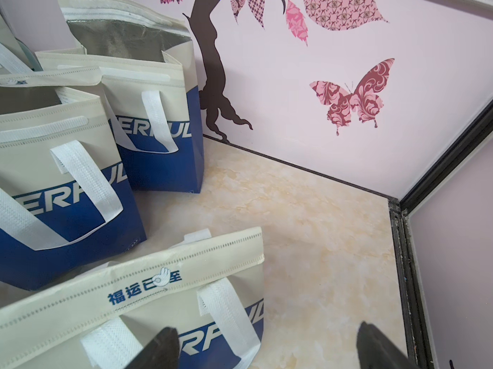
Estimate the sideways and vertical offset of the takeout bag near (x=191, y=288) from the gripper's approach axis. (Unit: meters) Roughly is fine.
Left: 0.07 meters, down: 0.06 meters

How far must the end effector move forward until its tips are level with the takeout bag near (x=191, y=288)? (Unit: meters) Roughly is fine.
Around 0.09 meters

